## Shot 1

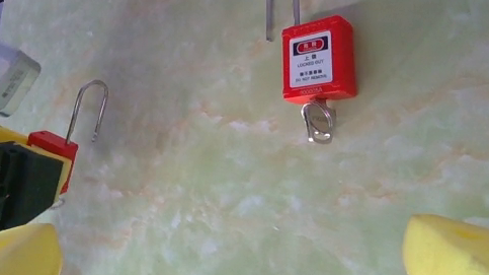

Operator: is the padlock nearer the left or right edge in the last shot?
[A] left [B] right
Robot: B
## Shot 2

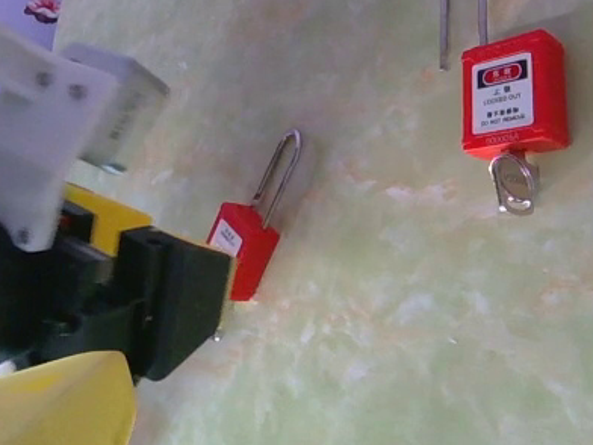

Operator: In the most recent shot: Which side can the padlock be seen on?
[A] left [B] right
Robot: B
